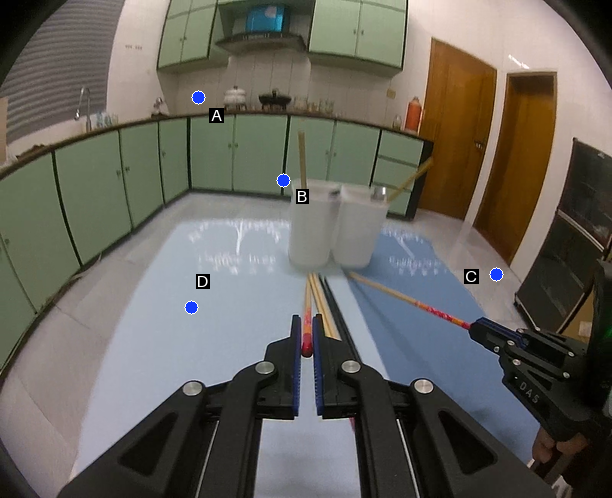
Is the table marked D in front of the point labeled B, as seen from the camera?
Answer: yes
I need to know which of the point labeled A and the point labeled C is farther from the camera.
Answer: the point labeled A
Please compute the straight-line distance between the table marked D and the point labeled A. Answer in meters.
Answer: 2.71 m
